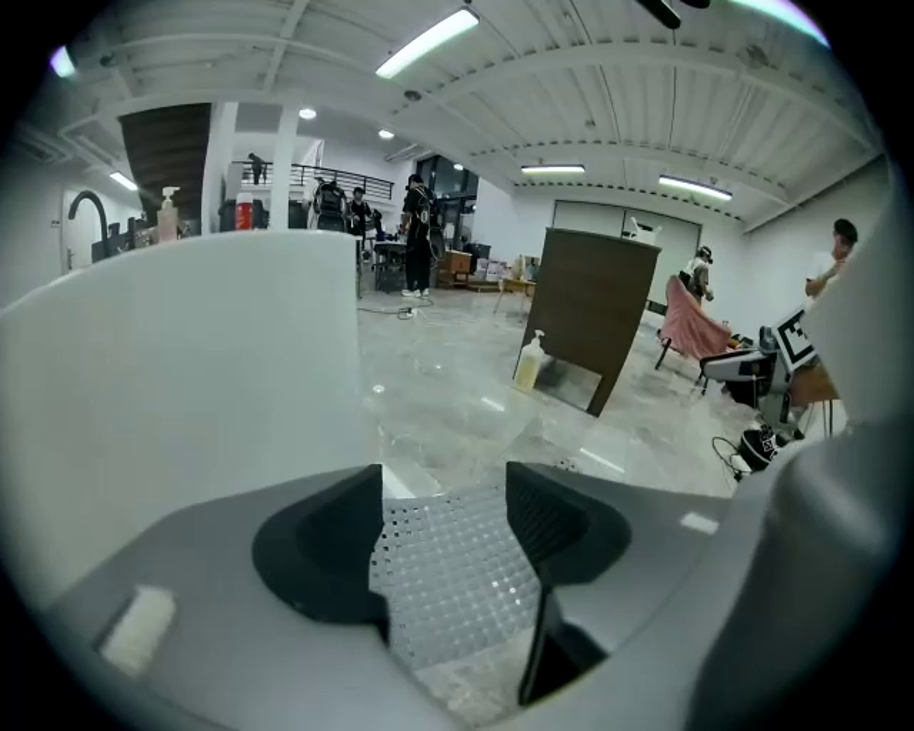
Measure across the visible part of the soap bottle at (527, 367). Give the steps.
True size ≈ 30.1 cm
Edges: (520, 390), (540, 330)
Size in pixels = sqrt((540 - 520)^2 + (390 - 330)^2) = 63 px
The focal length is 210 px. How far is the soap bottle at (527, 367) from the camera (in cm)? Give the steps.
Distance from the camera = focal length * true size / size in pixels = 210 * 30.1 / 63 = 100.3 cm
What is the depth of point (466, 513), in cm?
47.3
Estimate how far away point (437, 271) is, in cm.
430.5
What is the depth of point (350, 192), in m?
6.05
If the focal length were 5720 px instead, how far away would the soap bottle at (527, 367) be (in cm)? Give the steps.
Distance from the camera = focal length * true size / size in pixels = 5720 * 30.1 / 63 = 2732.9 cm
